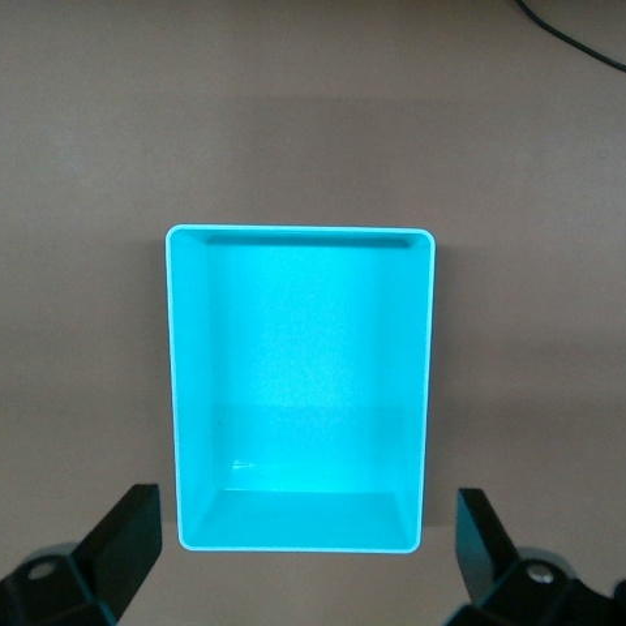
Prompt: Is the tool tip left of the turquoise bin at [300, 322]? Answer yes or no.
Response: No.

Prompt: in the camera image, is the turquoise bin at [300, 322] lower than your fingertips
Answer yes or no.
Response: No.

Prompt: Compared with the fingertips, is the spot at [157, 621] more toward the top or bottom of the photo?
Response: Bottom.

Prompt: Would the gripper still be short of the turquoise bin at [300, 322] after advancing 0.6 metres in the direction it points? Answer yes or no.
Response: No.

